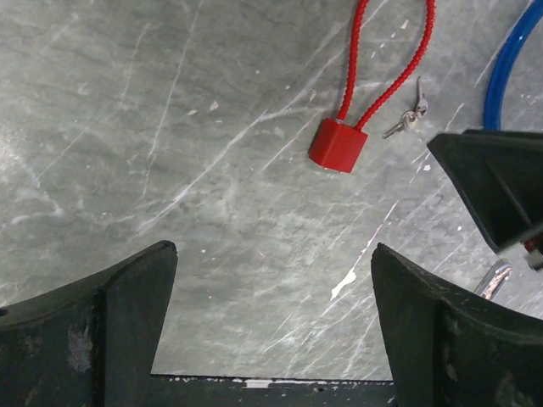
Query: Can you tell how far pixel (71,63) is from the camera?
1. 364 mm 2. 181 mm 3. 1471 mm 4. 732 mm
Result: 2.
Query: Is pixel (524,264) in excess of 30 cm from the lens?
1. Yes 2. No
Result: 1.
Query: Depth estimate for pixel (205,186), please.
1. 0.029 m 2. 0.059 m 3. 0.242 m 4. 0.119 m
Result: 3.
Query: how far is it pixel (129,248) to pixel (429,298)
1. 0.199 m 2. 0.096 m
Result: 1.
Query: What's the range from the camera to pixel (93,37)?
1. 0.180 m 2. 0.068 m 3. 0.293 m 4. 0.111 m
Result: 1.
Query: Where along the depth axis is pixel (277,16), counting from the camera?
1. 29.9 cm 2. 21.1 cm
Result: 2.
